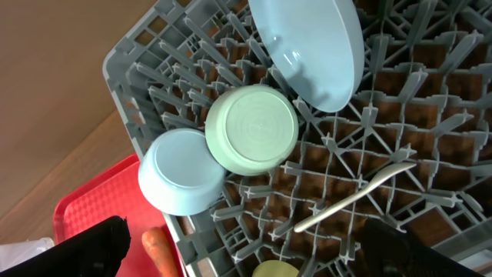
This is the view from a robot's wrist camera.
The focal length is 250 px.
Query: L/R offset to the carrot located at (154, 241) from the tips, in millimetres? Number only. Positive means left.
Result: +142
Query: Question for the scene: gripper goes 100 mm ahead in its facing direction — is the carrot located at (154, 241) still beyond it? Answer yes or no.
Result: yes
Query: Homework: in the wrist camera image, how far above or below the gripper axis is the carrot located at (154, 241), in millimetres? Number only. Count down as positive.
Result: +241
